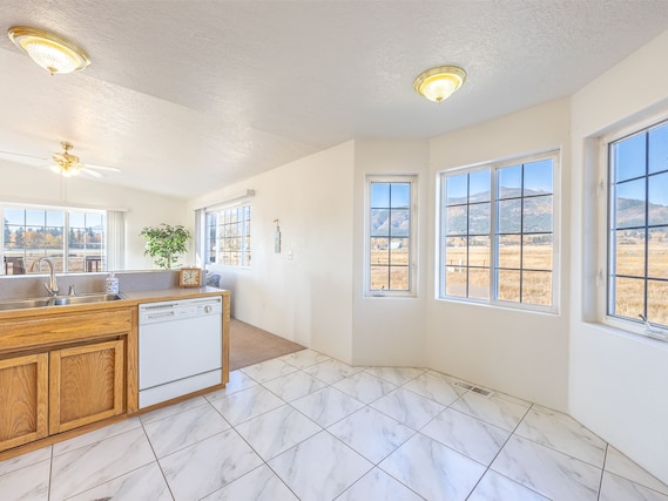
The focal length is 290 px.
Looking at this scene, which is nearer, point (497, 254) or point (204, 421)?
point (204, 421)

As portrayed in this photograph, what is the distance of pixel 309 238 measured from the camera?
12.1 ft

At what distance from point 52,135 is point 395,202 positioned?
436 centimetres

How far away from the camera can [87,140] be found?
379 centimetres

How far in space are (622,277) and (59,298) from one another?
396cm

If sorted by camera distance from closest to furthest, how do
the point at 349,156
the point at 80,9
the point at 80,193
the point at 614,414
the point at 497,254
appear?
the point at 80,9, the point at 614,414, the point at 497,254, the point at 349,156, the point at 80,193

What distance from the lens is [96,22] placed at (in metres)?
1.51

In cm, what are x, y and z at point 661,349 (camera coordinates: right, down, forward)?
(178, 53, 157)

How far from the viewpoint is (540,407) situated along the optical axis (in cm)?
228

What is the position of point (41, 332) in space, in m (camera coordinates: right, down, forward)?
(-1.79, 0.50, 1.83)

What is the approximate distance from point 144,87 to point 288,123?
1116 millimetres

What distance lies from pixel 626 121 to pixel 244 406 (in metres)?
3.30

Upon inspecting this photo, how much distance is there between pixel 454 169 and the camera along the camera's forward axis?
9.31 ft

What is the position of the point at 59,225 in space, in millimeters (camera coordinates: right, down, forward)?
(-5446, -492, 5916)

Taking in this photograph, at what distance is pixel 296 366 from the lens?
3112 millimetres

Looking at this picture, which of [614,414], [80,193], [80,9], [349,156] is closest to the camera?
[80,9]

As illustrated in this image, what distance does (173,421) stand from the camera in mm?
2126

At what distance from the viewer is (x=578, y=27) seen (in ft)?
4.89

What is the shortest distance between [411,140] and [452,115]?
0.57 meters

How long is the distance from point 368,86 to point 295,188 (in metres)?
2.04

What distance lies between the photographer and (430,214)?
2.98 metres

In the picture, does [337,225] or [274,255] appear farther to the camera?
[274,255]
